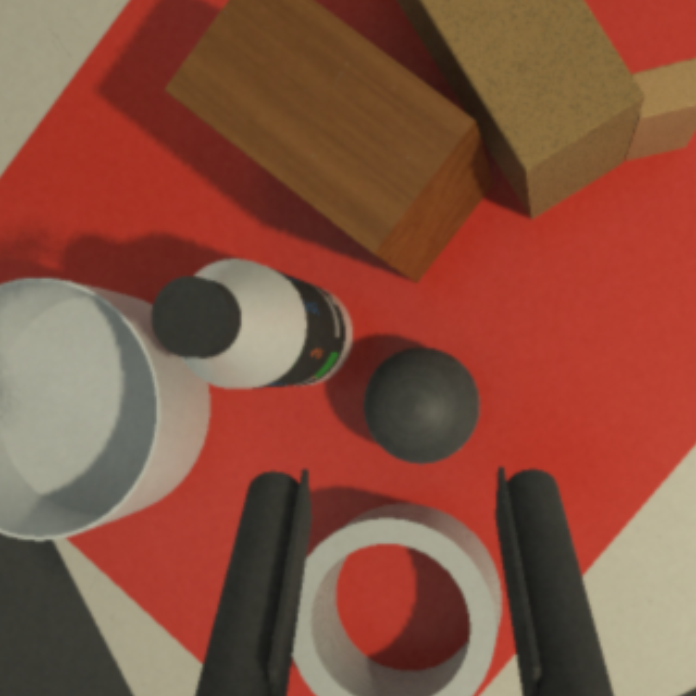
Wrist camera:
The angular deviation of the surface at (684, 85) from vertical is 90 deg.
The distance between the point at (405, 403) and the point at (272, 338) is 3.0 inches.
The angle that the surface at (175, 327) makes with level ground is 0 deg.
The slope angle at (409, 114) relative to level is 0 deg.
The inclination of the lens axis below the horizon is 76 deg.
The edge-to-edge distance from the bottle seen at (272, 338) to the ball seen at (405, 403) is 0.9 inches.
